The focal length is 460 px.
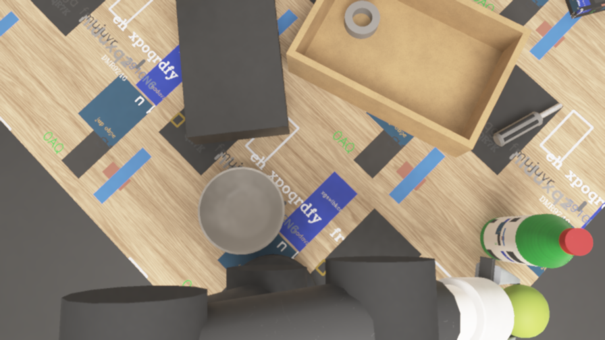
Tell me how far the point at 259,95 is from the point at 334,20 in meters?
0.192

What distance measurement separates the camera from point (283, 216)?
0.669 meters

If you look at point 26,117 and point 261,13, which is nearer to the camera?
point 261,13

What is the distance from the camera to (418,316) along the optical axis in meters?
0.390

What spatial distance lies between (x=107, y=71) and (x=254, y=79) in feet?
0.850

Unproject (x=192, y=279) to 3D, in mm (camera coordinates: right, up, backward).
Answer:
(-168, -168, -703)

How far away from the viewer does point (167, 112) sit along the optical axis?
740 millimetres

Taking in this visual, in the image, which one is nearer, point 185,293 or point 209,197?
point 185,293

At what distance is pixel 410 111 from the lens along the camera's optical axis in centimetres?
65.7

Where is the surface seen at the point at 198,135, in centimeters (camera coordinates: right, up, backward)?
(-15.2, 5.0, -67.4)

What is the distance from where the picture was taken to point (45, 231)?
1.403 m

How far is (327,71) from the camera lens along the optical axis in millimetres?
667

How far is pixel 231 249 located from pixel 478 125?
0.398 metres

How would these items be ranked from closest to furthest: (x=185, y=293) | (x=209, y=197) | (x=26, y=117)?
1. (x=185, y=293)
2. (x=209, y=197)
3. (x=26, y=117)

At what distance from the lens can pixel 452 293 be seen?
0.457 m

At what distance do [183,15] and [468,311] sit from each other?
0.566m

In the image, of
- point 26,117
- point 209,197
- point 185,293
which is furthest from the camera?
point 26,117

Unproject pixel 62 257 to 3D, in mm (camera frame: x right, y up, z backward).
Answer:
(-727, -265, -1391)

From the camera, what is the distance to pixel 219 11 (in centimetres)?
69.9

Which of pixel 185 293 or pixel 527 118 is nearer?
pixel 185 293

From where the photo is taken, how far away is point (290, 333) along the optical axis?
14.00 inches

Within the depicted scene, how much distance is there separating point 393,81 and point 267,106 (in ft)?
0.695

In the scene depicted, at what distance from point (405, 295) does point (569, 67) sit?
560 millimetres
